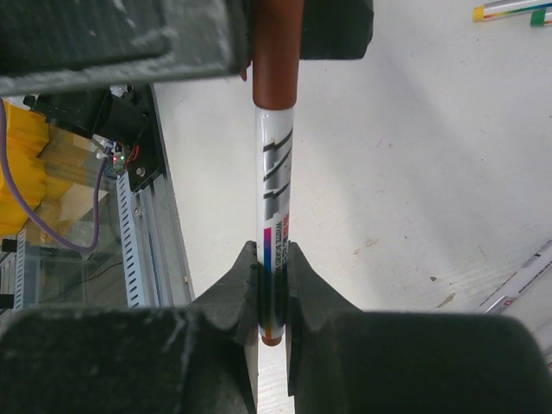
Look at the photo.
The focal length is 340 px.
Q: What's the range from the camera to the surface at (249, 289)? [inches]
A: roughly 3.6 in
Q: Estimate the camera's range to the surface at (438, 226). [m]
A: roughly 0.241 m
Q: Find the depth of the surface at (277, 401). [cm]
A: roughly 28.4 cm
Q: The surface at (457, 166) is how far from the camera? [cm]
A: roughly 24.2 cm
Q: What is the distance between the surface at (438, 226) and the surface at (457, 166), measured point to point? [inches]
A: roughly 1.8 in
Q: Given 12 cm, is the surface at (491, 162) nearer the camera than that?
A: no
